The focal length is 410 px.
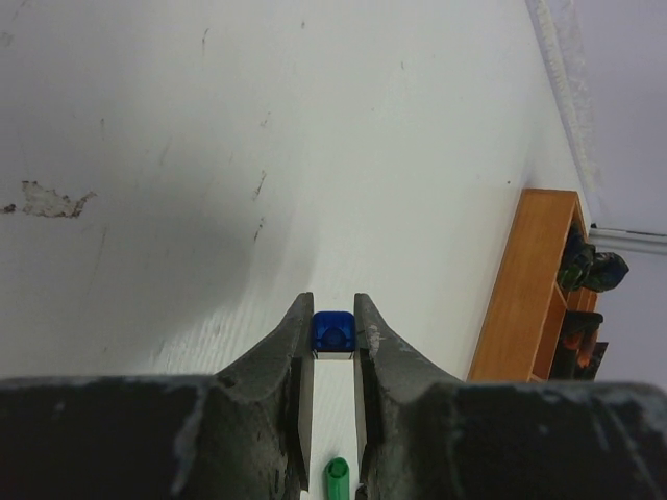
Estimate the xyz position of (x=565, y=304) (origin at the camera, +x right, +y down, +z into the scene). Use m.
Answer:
(0.232, 0.057, 0.415)

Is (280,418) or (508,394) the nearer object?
(508,394)

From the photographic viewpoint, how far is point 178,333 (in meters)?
0.13

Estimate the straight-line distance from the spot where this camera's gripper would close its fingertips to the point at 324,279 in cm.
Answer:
3.8

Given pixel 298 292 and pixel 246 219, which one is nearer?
pixel 246 219

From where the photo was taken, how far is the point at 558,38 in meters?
0.36

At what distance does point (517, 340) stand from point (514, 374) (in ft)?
0.10

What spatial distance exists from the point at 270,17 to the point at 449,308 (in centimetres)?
23.3

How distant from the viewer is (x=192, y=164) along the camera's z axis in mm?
127

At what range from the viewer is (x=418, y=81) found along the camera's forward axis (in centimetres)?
22.1

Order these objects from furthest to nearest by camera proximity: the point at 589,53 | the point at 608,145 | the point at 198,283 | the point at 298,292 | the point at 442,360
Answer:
the point at 608,145 > the point at 589,53 > the point at 442,360 > the point at 298,292 > the point at 198,283

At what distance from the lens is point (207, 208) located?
0.13 metres

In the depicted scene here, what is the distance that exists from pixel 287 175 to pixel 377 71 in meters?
0.08

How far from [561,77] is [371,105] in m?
0.31

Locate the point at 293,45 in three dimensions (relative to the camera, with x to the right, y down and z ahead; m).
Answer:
(-0.017, -0.076, 0.150)

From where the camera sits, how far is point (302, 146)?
162 millimetres

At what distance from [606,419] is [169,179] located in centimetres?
12.1

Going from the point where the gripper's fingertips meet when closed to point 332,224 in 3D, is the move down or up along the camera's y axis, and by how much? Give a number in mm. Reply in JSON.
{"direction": "up", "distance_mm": 30}

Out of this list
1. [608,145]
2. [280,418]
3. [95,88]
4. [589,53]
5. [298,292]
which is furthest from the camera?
[608,145]

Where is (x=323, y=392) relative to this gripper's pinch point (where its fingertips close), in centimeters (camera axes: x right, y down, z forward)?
(-0.6, 5.1, 5.0)

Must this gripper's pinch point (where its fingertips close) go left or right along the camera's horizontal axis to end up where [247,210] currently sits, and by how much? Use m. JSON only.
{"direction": "left", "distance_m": 0.031}

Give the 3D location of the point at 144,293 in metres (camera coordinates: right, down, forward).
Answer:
(-0.059, 0.013, 0.121)

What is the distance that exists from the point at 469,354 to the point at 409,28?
0.874 feet

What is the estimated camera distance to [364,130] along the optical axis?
191 millimetres

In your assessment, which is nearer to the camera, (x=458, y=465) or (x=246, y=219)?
(x=458, y=465)

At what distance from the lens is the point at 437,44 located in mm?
229

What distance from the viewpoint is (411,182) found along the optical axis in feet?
0.76
